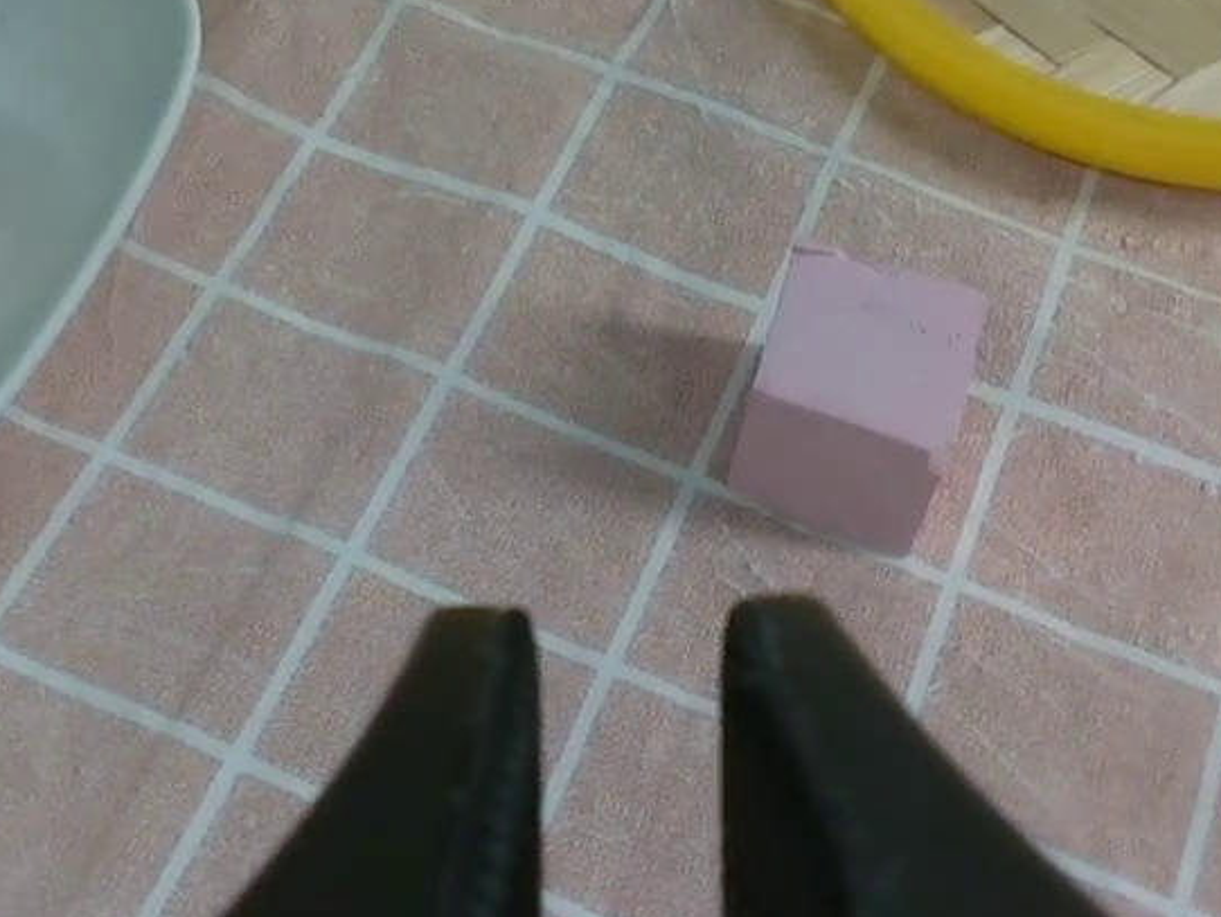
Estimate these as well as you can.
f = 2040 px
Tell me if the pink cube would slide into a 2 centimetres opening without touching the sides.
Nope.
